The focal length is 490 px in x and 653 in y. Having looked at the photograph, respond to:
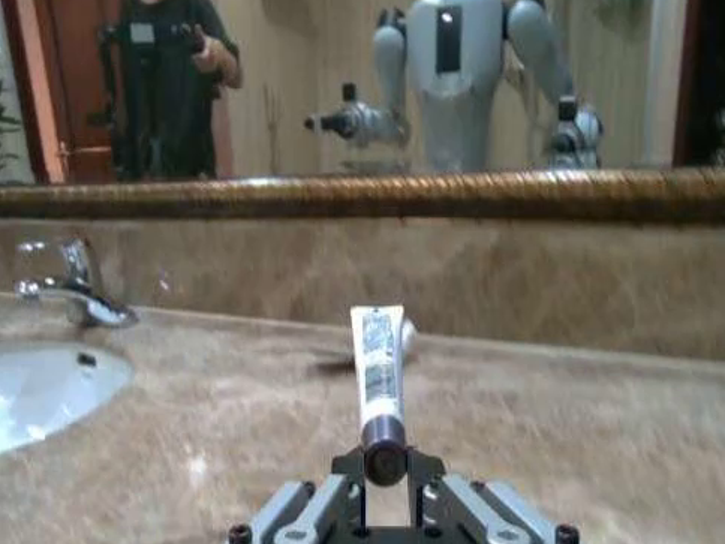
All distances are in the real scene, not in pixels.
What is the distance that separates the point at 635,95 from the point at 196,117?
2107mm

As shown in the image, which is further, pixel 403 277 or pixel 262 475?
pixel 403 277

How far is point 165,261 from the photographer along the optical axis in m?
0.887

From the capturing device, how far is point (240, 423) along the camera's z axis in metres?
0.549

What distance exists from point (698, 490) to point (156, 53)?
71.96 inches

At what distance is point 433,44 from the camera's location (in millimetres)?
1415

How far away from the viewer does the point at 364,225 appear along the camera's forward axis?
0.728m

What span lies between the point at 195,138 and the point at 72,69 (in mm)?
1048

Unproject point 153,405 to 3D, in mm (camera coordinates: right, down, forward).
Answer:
(-263, 126, 602)

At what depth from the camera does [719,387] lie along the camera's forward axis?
530mm

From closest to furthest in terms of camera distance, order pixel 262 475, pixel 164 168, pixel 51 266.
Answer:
pixel 262 475 → pixel 51 266 → pixel 164 168

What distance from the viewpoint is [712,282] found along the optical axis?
1.850ft

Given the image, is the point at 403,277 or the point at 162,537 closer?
the point at 162,537

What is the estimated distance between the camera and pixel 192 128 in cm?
186.7

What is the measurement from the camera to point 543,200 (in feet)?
2.037

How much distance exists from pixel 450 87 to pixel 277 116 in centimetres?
158.7

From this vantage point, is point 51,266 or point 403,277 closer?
point 403,277

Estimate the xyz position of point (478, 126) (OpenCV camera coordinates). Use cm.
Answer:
(34.2, -32.0, 145.7)

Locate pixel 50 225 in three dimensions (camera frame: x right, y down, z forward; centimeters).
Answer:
(-64.7, -7.2, 100.5)

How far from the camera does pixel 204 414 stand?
0.572 meters

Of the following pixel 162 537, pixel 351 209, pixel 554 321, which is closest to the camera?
pixel 162 537

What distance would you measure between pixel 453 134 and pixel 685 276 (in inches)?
36.20

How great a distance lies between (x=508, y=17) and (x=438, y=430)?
3.739ft
